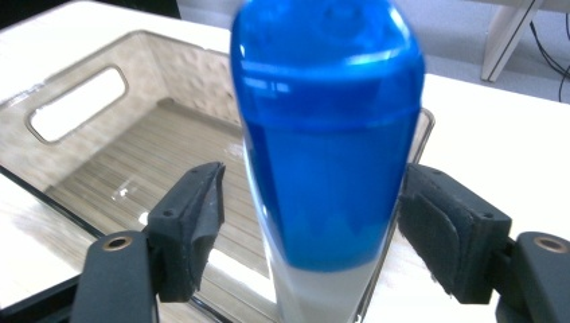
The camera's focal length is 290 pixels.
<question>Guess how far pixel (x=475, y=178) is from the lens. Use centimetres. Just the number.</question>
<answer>24.0</answer>
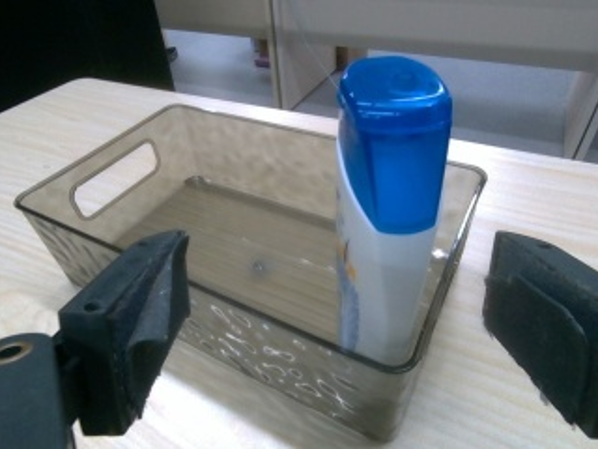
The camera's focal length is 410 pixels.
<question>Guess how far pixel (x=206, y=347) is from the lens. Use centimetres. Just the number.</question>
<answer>24.1</answer>
